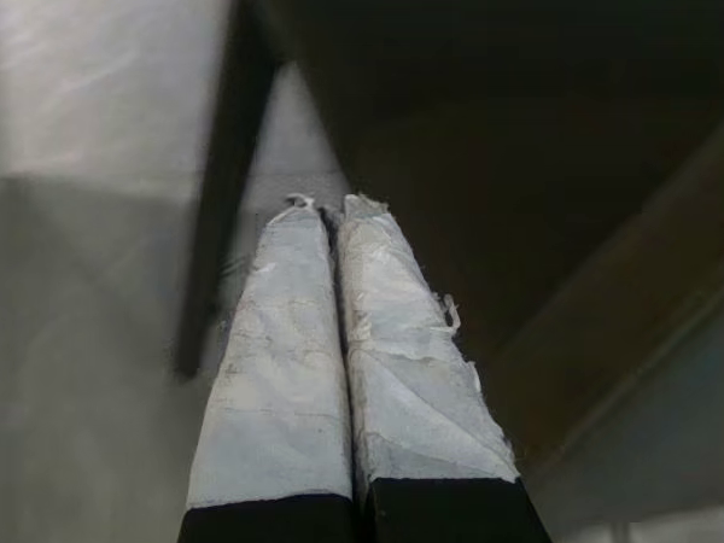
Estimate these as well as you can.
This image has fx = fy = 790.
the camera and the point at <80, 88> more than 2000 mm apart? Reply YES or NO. NO
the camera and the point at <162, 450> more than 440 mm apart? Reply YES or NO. YES
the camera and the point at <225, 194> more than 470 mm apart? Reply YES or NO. YES
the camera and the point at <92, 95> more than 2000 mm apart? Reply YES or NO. NO
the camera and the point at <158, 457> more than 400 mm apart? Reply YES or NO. YES
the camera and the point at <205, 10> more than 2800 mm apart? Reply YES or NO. NO
